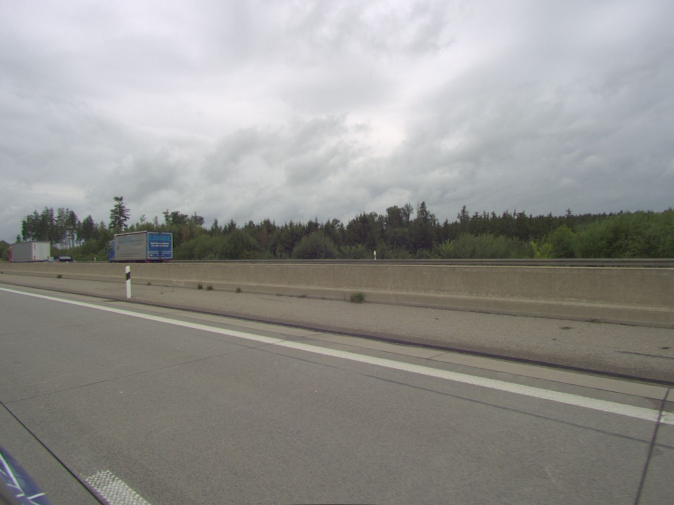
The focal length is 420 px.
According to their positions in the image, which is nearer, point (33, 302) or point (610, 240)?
point (33, 302)

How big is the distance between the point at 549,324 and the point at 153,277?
15.4 metres

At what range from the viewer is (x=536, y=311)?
299 inches

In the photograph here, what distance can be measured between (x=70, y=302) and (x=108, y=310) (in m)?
3.45

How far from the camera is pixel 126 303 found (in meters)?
13.8

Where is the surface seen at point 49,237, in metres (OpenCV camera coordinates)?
(-45.36, -2.22, 66.16)

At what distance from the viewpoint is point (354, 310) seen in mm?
9594

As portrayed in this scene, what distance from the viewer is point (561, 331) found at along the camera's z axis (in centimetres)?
678

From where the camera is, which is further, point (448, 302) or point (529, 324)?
point (448, 302)

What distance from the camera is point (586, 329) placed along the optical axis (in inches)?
265

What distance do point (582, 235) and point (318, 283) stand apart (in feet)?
139

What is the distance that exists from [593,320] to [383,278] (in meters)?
4.33

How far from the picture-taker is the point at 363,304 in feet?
32.7

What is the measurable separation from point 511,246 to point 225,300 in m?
47.1

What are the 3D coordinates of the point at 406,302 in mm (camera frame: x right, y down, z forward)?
(1543, 1090, 9349)

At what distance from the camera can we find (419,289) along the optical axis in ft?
30.4

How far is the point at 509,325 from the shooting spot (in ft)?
23.8

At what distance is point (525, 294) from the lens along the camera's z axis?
25.6 ft

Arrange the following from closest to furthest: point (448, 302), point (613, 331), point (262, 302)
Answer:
point (613, 331), point (448, 302), point (262, 302)

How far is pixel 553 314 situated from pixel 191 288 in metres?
12.1

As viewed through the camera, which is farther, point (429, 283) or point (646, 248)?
point (646, 248)

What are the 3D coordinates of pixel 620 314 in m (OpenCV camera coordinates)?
(4.57, 0.97, 6.79)

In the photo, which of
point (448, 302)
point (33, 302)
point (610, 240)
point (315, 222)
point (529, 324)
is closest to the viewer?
point (529, 324)
